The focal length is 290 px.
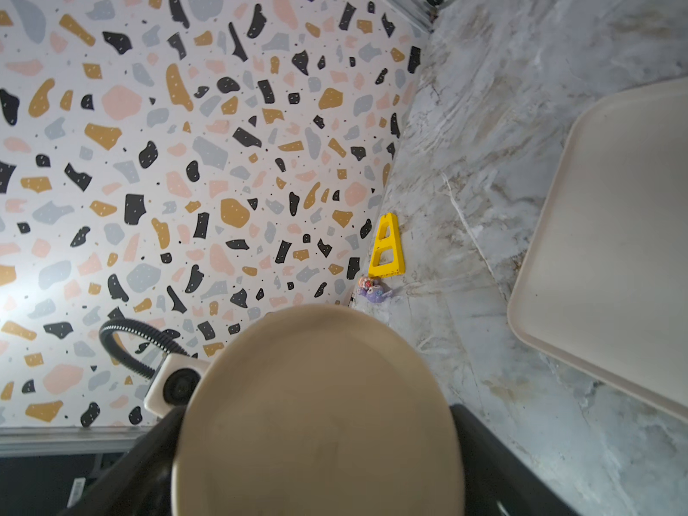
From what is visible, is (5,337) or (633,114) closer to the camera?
(633,114)

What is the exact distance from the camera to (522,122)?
42.8cm

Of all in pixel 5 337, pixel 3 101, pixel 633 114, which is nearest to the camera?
pixel 633 114

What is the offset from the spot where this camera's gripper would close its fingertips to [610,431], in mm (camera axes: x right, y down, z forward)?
(251, 98, 195)

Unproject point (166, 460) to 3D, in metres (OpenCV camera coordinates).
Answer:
(-0.049, 0.052, 0.076)

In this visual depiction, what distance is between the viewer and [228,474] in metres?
0.075

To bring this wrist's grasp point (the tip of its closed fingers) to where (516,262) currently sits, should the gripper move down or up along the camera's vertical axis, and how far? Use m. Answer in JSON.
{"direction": "up", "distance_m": 0.044}

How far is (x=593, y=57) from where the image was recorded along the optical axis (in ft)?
1.216

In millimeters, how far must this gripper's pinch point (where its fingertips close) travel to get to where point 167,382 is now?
122

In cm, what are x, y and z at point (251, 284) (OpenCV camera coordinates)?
(-21.6, 5.8, 65.3)

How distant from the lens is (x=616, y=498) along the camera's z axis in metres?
0.279

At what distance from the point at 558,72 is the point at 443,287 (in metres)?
0.305

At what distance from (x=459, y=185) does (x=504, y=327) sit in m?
0.223

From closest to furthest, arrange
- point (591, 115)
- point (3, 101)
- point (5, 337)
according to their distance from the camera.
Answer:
point (591, 115) < point (3, 101) < point (5, 337)

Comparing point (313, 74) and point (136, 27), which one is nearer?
point (136, 27)

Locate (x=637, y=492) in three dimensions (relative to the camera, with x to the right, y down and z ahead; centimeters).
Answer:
(24.6, 18.5, 26.9)

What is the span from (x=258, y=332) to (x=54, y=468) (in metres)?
0.914

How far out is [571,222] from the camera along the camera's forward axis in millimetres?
348

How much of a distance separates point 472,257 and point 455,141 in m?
0.206

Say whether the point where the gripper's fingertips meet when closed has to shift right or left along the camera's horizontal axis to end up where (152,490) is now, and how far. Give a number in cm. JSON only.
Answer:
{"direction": "left", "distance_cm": 4.3}

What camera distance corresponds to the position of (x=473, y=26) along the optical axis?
1.800 feet

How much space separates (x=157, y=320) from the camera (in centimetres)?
57.4

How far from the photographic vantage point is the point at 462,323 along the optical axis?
0.439m

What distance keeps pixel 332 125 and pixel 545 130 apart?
0.414 m

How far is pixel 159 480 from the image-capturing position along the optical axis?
7.4cm

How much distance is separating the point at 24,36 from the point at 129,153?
204 millimetres

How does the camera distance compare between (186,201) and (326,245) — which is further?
(326,245)
